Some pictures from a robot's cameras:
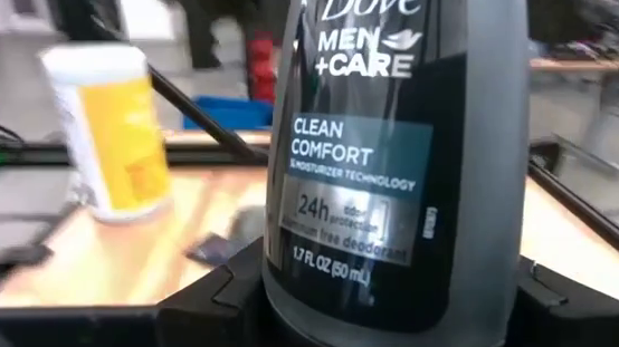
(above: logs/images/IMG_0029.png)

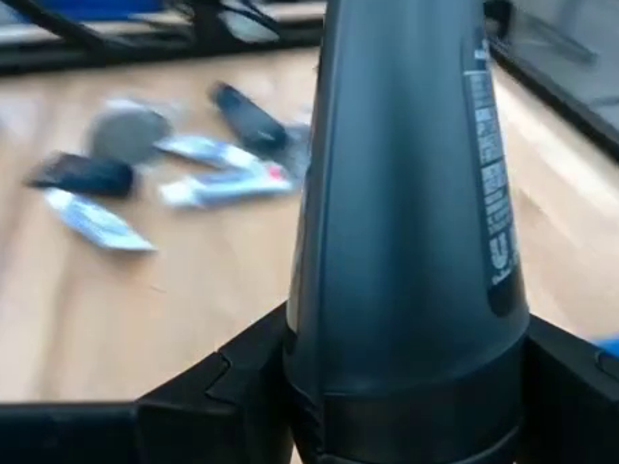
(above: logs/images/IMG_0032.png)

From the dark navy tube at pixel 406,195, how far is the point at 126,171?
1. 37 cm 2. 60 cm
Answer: 1.
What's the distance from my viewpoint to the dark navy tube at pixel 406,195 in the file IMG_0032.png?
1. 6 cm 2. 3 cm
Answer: 1.
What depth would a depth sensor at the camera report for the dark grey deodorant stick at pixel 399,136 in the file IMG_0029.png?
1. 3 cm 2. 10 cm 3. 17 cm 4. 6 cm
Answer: 4.
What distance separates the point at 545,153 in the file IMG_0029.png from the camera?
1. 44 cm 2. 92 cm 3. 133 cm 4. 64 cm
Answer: 4.
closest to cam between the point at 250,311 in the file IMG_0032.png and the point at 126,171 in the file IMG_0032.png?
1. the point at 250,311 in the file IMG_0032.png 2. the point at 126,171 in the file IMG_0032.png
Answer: 1.
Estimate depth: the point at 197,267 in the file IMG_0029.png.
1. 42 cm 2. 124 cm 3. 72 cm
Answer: 1.
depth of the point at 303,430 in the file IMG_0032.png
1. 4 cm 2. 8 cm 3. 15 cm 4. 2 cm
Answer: 2.
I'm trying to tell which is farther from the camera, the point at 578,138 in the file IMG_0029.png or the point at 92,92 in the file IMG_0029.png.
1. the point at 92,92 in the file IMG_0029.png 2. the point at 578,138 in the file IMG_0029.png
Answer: 2.
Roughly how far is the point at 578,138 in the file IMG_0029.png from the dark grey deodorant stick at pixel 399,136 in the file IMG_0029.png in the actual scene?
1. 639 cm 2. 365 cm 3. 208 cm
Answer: 2.
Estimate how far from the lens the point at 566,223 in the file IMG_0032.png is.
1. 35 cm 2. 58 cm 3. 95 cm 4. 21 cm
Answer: 1.
